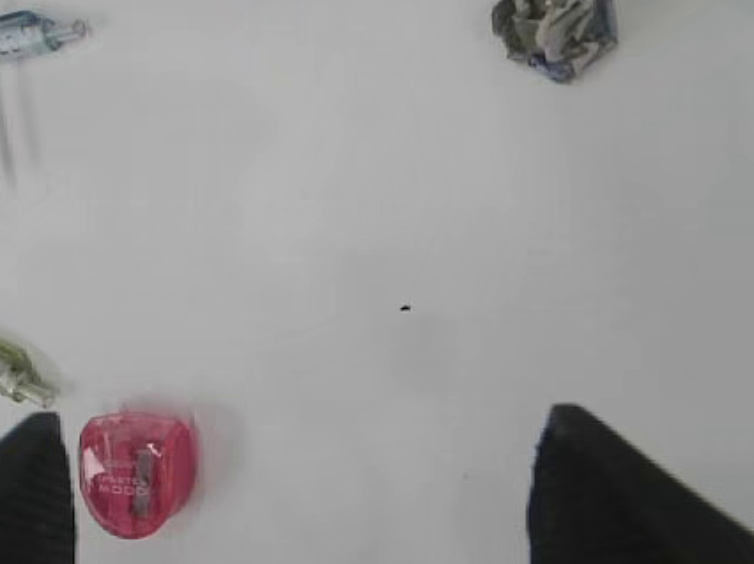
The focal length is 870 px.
Say the move that gets the fingers lined up with the pink sharpener. Left by 2.0 inches / down by 4.5 inches.
how much further forward from fingertips to the pink sharpener ~5.4 inches.
